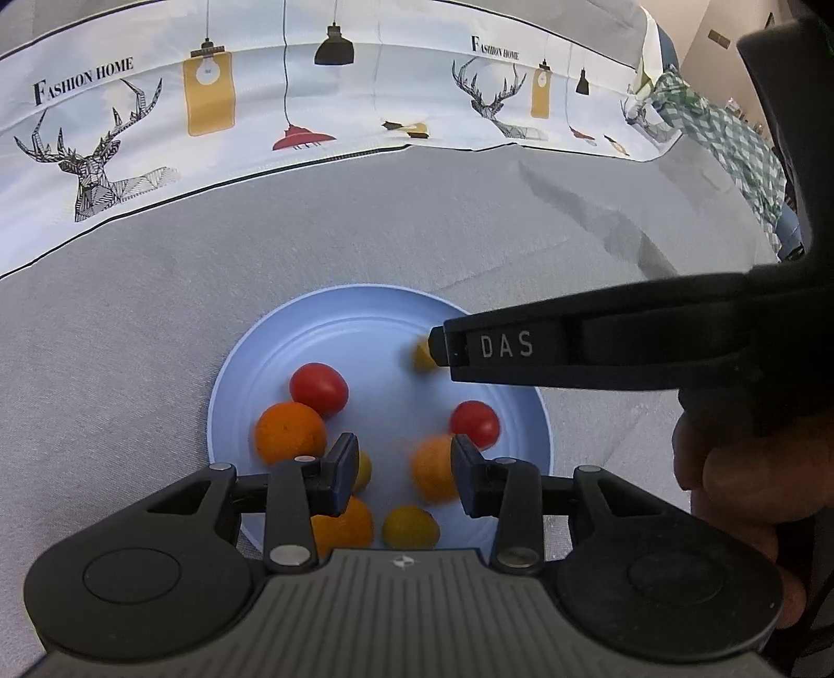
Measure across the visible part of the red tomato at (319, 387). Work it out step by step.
Physical size: about 3.5 cm
Edges: (293, 373), (346, 403)
Size in pixels = sqrt((346 - 293)^2 + (403 - 373)^2) = 61 px
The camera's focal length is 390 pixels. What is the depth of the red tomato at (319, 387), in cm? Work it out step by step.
Depth = focal length * physical size / size in pixels = 390 * 3.5 / 61 = 22.4 cm
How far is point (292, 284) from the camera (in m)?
0.286
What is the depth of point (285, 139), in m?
0.406
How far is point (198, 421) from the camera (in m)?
0.209
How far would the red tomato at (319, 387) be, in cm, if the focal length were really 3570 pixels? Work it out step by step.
Depth = focal length * physical size / size in pixels = 3570 * 3.5 / 61 = 204.8 cm
